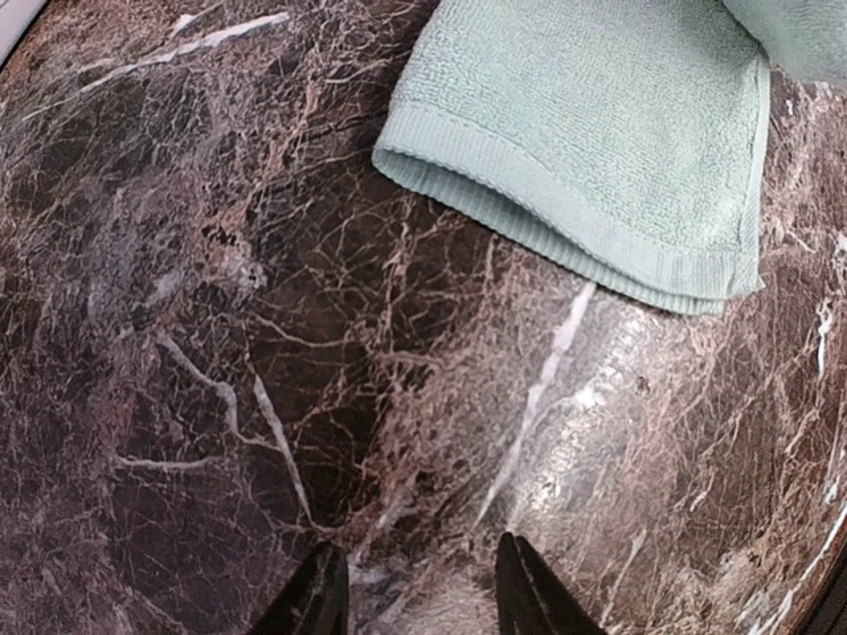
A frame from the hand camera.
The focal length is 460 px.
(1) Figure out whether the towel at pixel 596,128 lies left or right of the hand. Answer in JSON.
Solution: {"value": "right"}
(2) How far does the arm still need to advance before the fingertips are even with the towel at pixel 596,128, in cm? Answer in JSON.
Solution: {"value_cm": 7.4}
